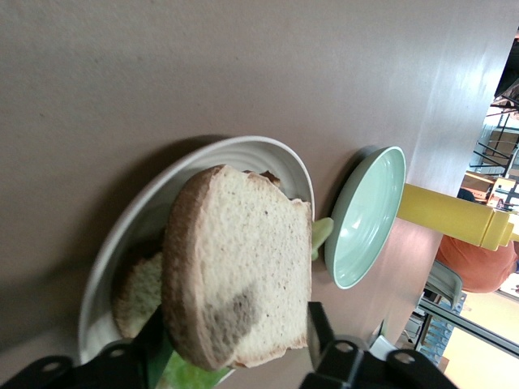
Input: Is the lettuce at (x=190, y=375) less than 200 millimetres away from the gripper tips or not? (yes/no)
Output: Yes
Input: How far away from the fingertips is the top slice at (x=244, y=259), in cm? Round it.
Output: Around 3 centimetres to the top slice at (x=244, y=259).
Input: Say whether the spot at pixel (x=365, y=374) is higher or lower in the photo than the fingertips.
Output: In the photo, the spot at pixel (x=365, y=374) appears lower than the fingertips.
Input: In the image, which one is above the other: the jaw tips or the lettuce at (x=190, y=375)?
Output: In the image, the jaw tips are above the lettuce at (x=190, y=375).
